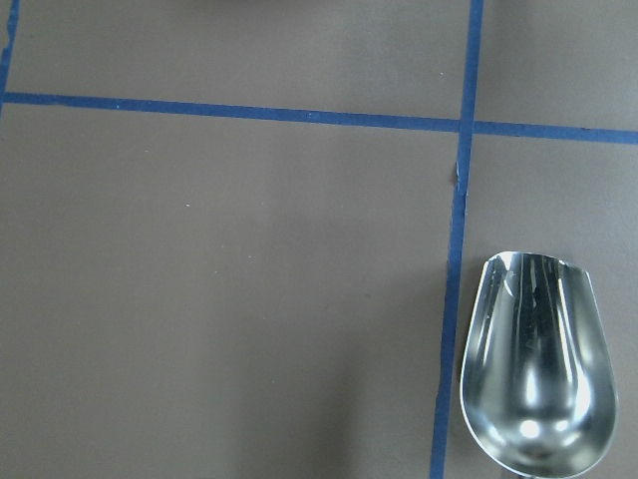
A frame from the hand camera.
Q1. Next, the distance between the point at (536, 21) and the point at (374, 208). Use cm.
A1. 19.3 cm

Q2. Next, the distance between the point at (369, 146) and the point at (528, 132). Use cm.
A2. 12.1 cm

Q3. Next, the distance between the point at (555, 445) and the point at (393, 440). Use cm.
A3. 10.8 cm

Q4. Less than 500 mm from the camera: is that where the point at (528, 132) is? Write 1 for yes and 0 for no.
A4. 1

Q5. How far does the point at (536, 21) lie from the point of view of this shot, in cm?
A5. 35.9 cm

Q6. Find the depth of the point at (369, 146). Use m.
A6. 0.362 m

